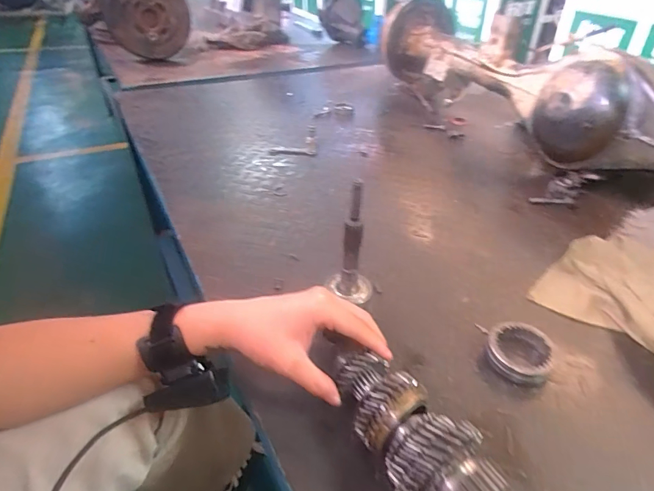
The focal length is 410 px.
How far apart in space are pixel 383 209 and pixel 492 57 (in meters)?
0.49

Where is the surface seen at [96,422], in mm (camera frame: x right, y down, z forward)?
(-211, 163, 389)

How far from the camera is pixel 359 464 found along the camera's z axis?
34.6cm

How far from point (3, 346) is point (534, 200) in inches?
29.68

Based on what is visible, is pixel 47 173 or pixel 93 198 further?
pixel 47 173

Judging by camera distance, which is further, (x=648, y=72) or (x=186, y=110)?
(x=186, y=110)

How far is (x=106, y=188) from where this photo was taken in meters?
2.12

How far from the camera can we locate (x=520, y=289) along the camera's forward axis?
52.3 cm

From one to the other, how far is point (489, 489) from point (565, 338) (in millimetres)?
261

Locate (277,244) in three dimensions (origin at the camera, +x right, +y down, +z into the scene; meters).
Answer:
(-0.071, -0.001, 0.607)

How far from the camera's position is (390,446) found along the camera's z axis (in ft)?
1.02

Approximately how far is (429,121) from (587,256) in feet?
1.90

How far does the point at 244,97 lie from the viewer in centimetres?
113.7

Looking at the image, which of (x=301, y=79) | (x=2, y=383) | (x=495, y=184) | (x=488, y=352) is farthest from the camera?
(x=301, y=79)

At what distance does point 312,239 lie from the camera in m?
0.62

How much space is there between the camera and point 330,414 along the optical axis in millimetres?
383

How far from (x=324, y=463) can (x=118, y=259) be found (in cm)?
197.4

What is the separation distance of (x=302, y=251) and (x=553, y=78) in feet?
1.85

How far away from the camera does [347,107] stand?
3.576 ft

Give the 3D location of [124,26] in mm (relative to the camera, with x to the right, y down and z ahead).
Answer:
(-667, -726, 1398)

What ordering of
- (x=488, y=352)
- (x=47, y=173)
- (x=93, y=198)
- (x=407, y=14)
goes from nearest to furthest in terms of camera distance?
(x=488, y=352)
(x=407, y=14)
(x=93, y=198)
(x=47, y=173)

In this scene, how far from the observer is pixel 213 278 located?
1.773 feet

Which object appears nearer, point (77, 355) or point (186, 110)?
point (77, 355)
